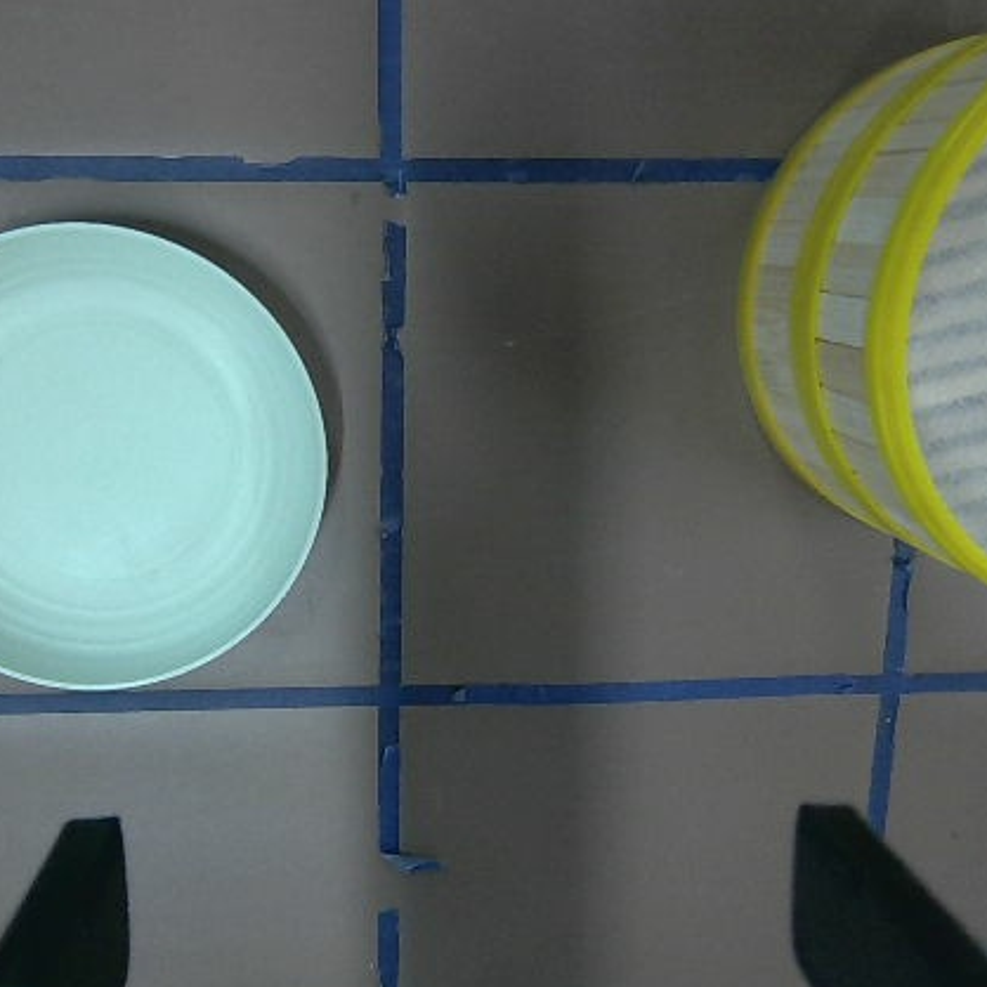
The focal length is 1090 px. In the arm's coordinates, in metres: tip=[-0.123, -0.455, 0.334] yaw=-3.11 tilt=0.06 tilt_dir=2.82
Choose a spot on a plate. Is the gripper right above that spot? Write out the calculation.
Plate: pixel (86, 428)
Going straight down, the gripper lands at: (359, 479)
Offset right in the image: about -0.119 m
Offset up in the image: about 0.027 m
Image right, in the arm's axes = (cos(yaw), sin(yaw)) = (cos(-3.11), sin(-3.11)) = (-1.000, -0.032)
Image up, in the arm's axes = (-sin(yaw), cos(yaw)) = (0.032, -1.000)
Move = offset right * image right + offset up * image up = -0.119 * (-1.000, -0.032) + 0.027 * (0.032, -1.000) = (0.120, -0.023) m
New position = tip + move = (-0.123, -0.455) + (0.120, -0.023) = (-0.003, -0.478) m
Distance to move = sqrt(0.120^2 + (-0.023)^2) = 0.122 m
Lined up (within 0.02 m)? 0.122 >= 0.02, so no
